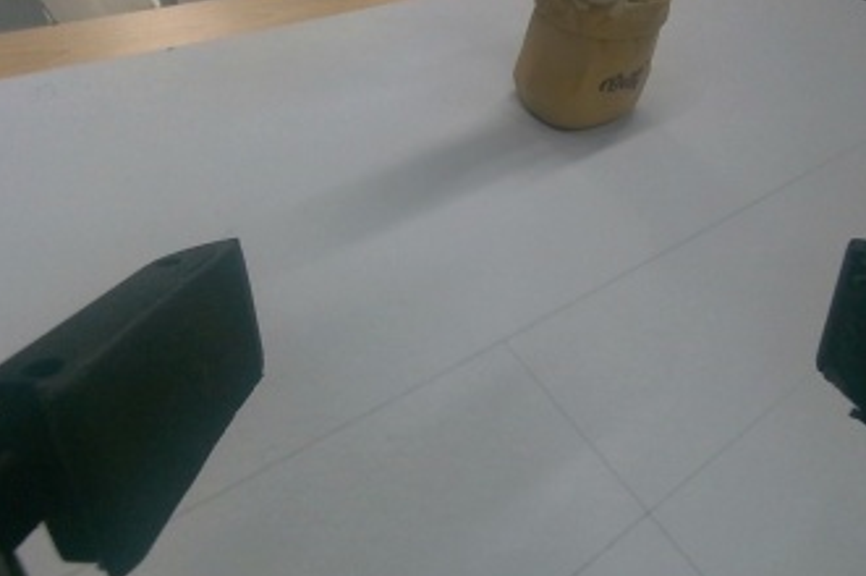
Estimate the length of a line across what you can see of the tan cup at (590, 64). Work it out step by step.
Actual size ~ 8.1 cm
Edge pixels: (516, 64), (650, 64)
Apparent size = 650 - 516 = 134 px
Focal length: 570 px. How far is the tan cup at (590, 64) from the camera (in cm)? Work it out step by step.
Depth = focal length * actual size / apparent size = 570 * 8.1 / 134 = 34.5 cm
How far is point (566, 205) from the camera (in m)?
0.314
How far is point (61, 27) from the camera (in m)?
0.397
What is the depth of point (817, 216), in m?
0.336
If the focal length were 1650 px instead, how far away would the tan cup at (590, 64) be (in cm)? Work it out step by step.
Depth = focal length * actual size / apparent size = 1650 * 8.1 / 134 = 99.7 cm
